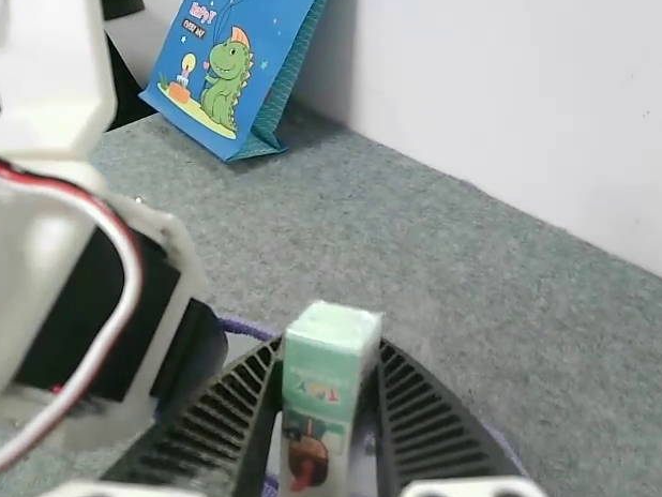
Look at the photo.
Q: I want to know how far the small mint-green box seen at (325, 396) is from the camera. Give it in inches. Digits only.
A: 4.0
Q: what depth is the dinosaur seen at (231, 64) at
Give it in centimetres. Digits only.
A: 56.4
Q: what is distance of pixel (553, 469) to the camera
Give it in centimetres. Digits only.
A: 29.3
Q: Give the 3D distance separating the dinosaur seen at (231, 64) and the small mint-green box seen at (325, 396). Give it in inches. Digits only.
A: 21.1
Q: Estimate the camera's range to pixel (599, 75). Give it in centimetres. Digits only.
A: 37.9
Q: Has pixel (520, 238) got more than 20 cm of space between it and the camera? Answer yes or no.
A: yes
